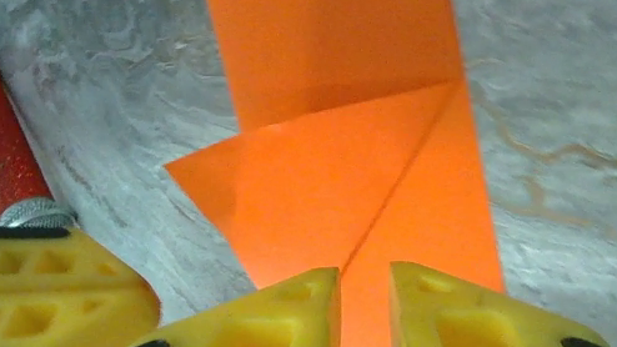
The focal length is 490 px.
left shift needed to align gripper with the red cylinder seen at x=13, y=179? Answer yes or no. Yes.
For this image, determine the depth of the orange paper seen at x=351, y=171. 6.0 in.
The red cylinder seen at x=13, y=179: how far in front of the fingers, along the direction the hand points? 9.7 in.
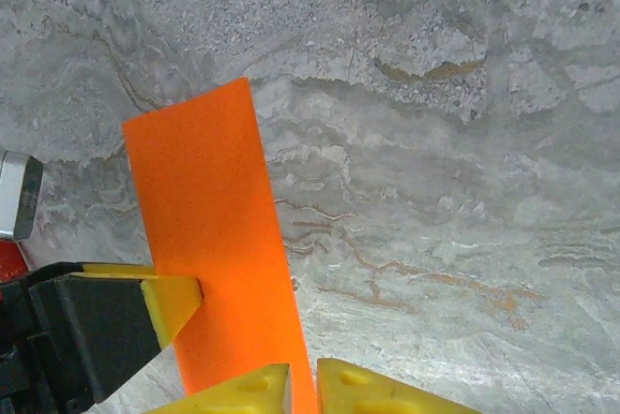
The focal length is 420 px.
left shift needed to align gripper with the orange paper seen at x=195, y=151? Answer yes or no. Yes.
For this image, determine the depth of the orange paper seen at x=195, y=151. 8.9 in.
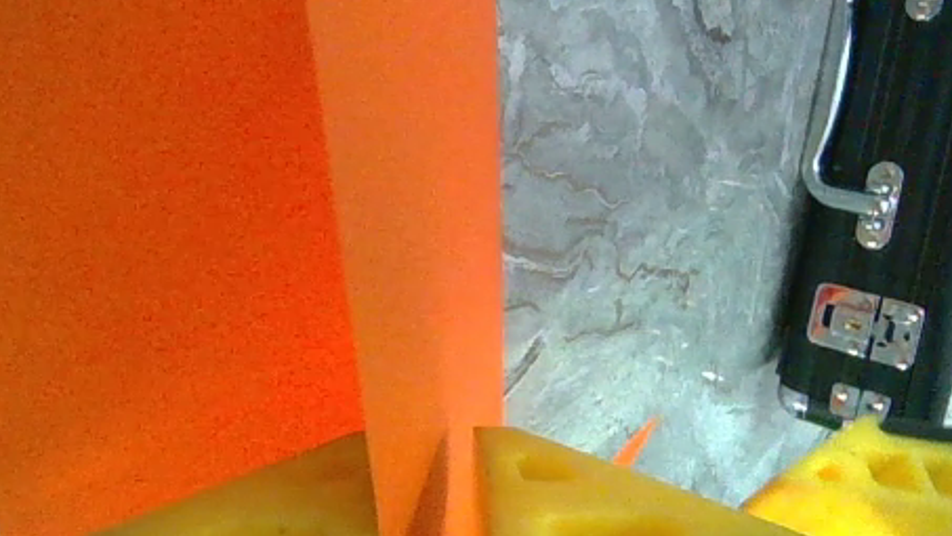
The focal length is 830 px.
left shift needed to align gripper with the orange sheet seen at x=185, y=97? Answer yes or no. Yes.
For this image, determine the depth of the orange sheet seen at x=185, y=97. 3.8 in.
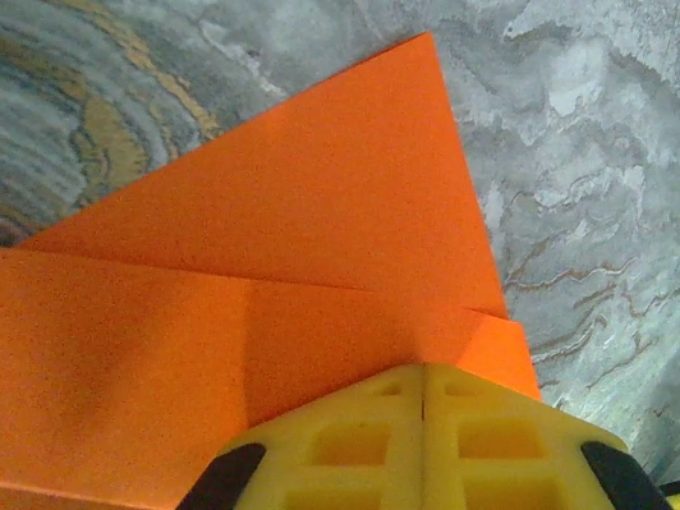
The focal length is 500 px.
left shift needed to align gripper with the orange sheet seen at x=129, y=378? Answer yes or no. Yes.
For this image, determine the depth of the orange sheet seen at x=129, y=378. 2.2 in.
